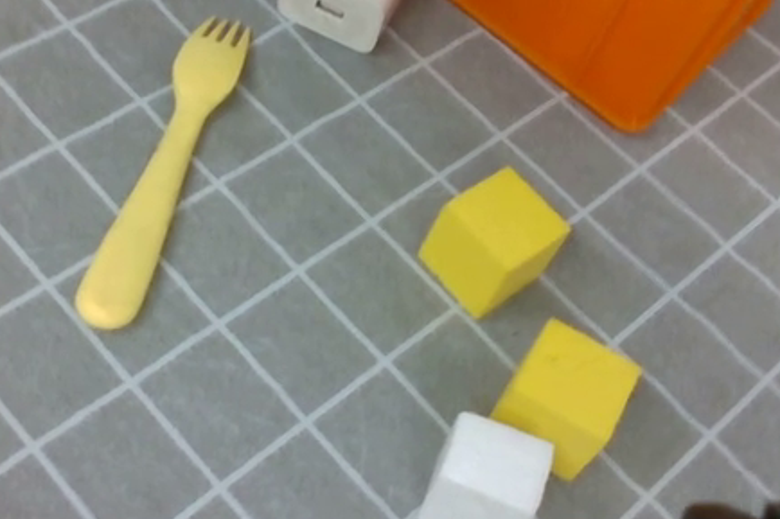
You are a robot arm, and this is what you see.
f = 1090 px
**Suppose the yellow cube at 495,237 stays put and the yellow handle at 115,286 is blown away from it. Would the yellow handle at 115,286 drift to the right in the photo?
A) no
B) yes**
A

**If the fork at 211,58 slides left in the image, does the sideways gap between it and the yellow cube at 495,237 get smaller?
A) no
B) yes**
A

